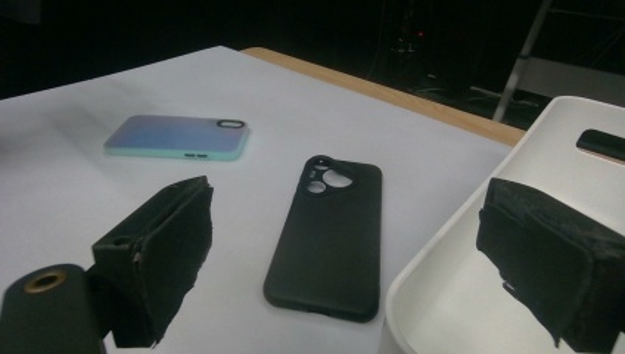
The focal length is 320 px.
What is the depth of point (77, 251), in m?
0.243
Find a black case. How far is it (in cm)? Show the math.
Location: (329, 238)
Edges: (283, 227), (379, 246)
Size in pixels = √((379 − 283)² + (246 − 227)²) = 98 px
Actual size ≈ 7.5 cm
Depth = focal length × actual size / size in pixels = 320 × 7.5 / 98 = 24.5 cm
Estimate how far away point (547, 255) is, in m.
0.066
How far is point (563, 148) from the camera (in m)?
0.278
